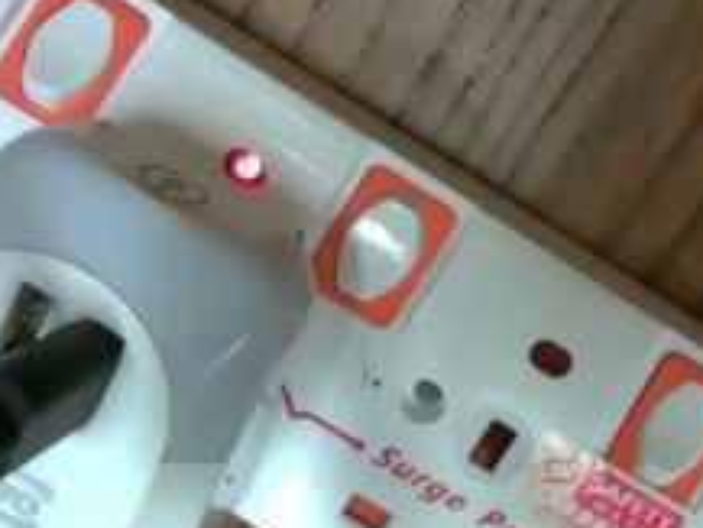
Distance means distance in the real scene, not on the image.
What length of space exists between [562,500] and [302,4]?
92 millimetres

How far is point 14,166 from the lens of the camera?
14.3 centimetres

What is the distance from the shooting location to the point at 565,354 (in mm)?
159

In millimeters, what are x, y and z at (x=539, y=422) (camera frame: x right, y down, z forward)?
(29, 25, 161)

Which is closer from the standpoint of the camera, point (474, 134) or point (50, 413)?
point (50, 413)

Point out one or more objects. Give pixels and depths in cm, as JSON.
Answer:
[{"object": "small red light", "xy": [244, 170], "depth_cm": 16.6}, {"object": "white adapter", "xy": [76, 429], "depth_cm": 13.9}, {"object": "socket", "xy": [626, 458], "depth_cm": 15.9}]

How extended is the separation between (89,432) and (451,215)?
0.197 ft

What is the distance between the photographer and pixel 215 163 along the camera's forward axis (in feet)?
0.543

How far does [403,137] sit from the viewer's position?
174 millimetres

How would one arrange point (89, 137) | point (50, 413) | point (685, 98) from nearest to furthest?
point (50, 413)
point (89, 137)
point (685, 98)

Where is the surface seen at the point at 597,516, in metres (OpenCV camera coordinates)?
(0.039, 0.040, 0.161)

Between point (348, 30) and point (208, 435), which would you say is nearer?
point (208, 435)

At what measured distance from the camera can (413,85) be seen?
181mm

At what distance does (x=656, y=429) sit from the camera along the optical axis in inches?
6.20

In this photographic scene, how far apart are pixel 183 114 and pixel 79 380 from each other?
0.052 m

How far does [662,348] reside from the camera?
158mm

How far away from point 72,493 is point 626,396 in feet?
0.260

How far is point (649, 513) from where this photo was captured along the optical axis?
15.9 centimetres
